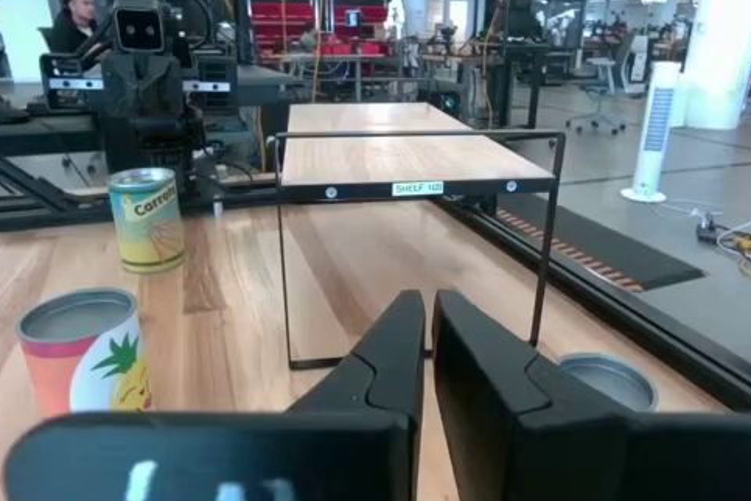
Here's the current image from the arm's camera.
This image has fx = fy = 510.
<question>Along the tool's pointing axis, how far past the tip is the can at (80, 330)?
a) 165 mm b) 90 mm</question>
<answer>a)</answer>
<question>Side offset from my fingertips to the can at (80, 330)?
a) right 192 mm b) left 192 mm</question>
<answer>b)</answer>
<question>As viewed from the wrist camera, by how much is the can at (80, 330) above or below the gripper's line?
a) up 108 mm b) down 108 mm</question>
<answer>b)</answer>
